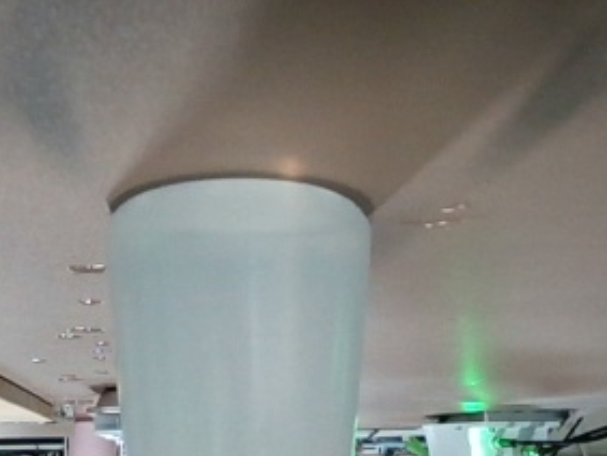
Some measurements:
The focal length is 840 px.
Measure the surface at (313, 140) to the surface at (115, 82), straight line. (in centimeters)
4.7 centimetres.
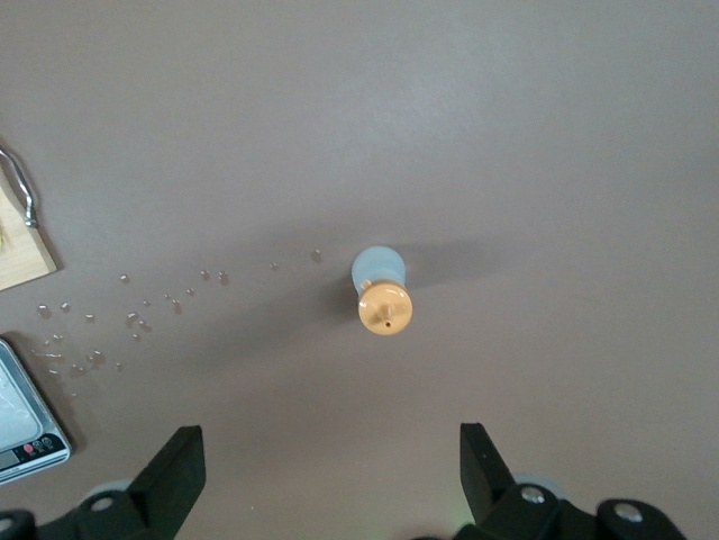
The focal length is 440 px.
Measure the surface at (672, 35) to the surface at (458, 171), straight line. (in centimeters)
29.5 centimetres.
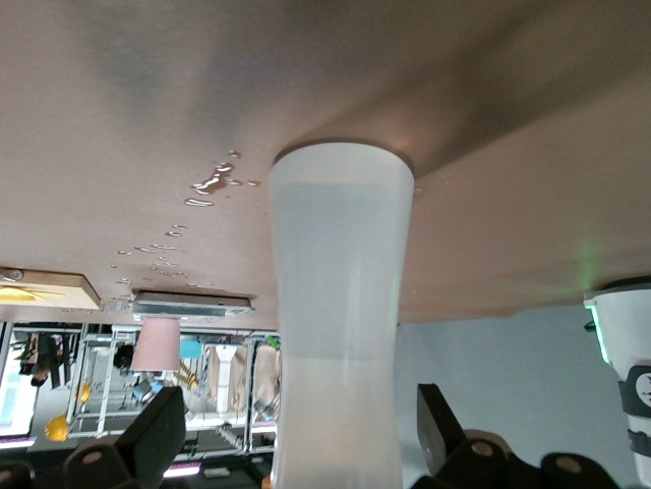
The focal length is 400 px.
Measure the surface at (631, 75) to the surface at (590, 63), straight line. (in centimeters)
1.6 centimetres.
